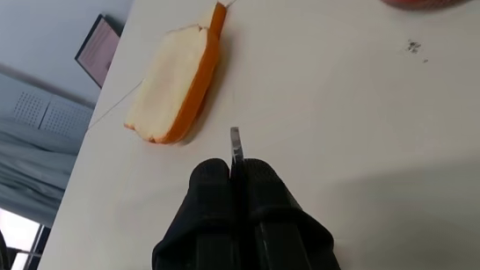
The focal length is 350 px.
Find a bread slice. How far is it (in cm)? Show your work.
Pixel: (174, 87)
Edge pixels: (150, 141), (202, 26)
Apparent size = √((202 - 150)² + (141 - 26)²) = 126 px
Actual size ≈ 10.5 cm
Depth = focal length · actual size / apparent size = 350 · 10.5 / 126 = 29.2 cm
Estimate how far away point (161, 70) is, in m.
0.330
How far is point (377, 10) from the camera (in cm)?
15.8
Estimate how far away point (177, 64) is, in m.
0.297
